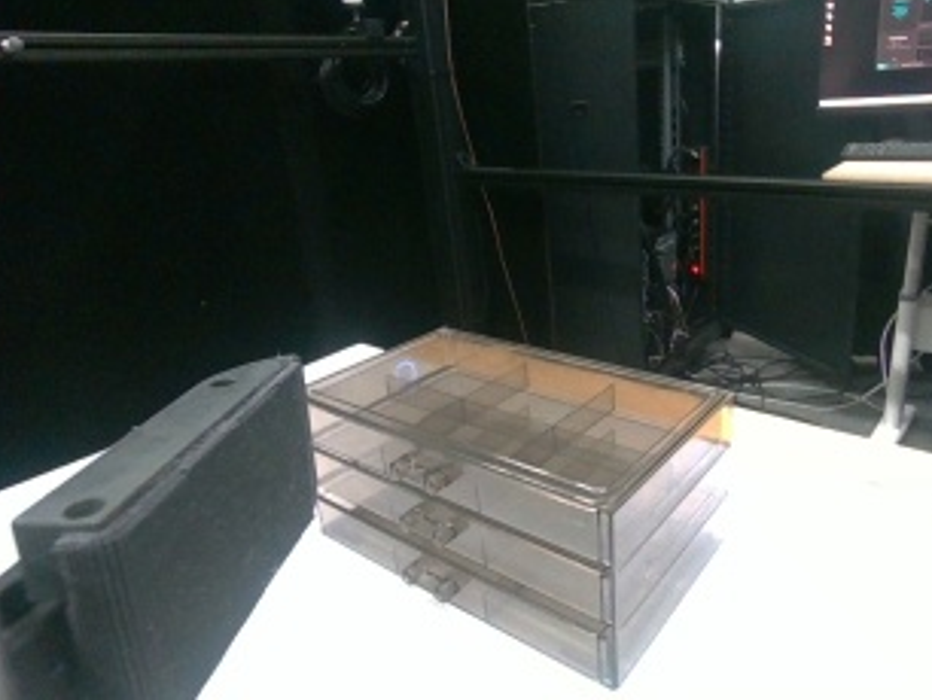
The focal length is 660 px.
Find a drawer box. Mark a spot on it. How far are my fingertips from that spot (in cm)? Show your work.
Where the fingertips would meet: at (607, 373), depth ≈ 11.2 cm
Drawer box: at (513, 479), depth ≈ 30.8 cm
Forward = object depth - fingertip depth = 30.8 - 11.2 = 19.6 cm
Right of the fingertips ≈ -2.8 cm
Down from the fingertips ≈ 6.1 cm
Straight-line distance = √(forward² + right² + down²) = √(19.6² + (-2.8)² + 6.1²) = 20.7 cm
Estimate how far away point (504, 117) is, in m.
1.503
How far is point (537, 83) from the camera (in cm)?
158.1
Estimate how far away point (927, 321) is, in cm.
161.9
